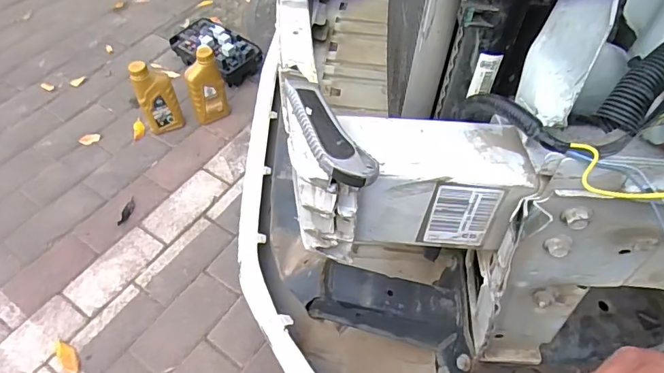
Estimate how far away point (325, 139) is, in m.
0.35
